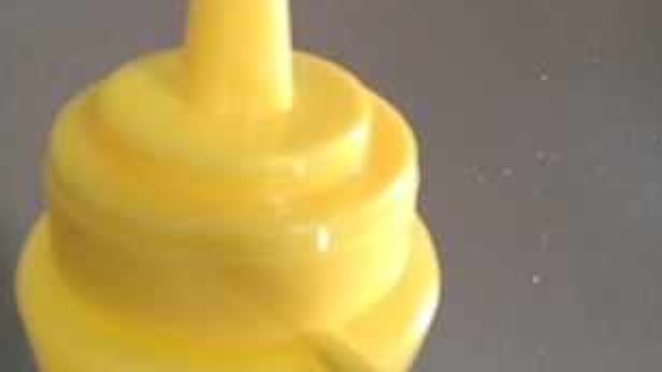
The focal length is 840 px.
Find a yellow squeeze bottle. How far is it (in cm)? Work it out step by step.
Pixel: (233, 181)
Edge pixels: (48, 161), (418, 349)
Size in the image = sqrt((418 - 48)^2 + (349 - 161)^2) = 415 px
True size: about 3.9 cm
Distance = focal length * true size / size in the image = 840 * 3.9 / 415 = 7.9 cm
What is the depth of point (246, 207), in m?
0.071
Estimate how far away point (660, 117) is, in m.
0.407
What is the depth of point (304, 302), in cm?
7.3
